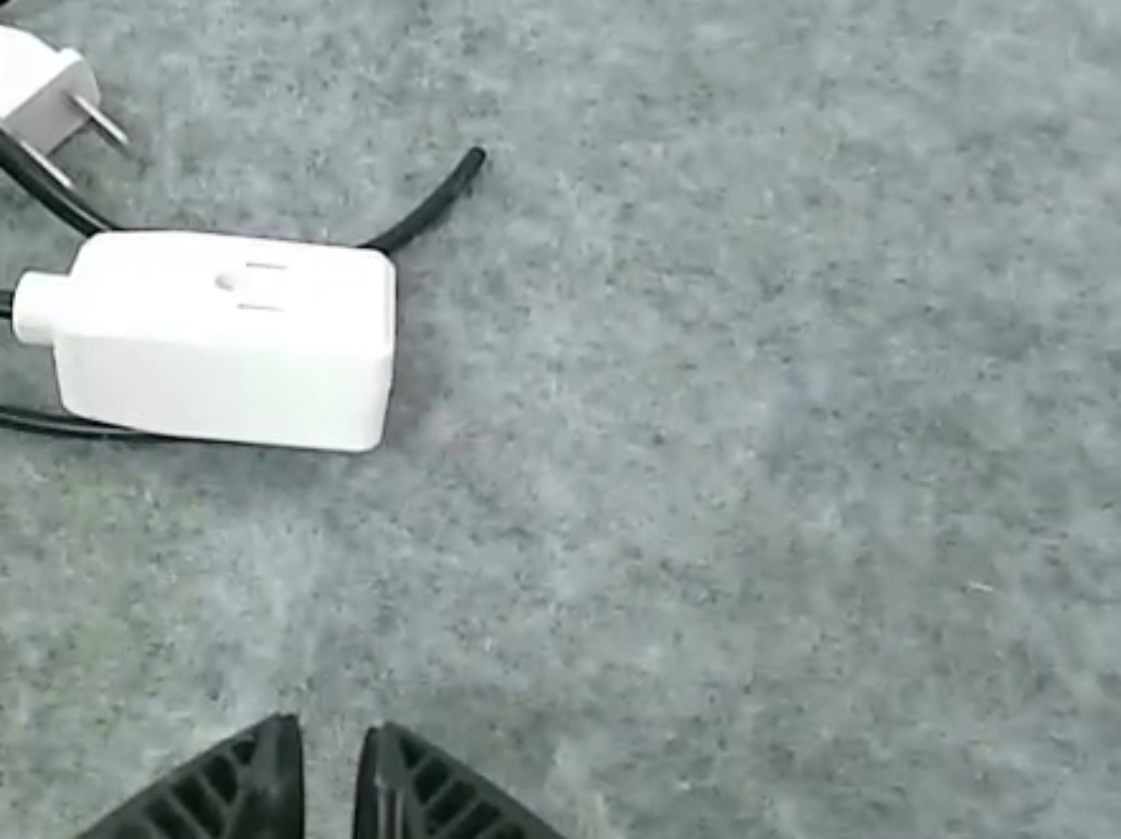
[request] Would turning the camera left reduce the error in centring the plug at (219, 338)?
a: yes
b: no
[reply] a
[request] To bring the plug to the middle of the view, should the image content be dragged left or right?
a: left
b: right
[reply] b
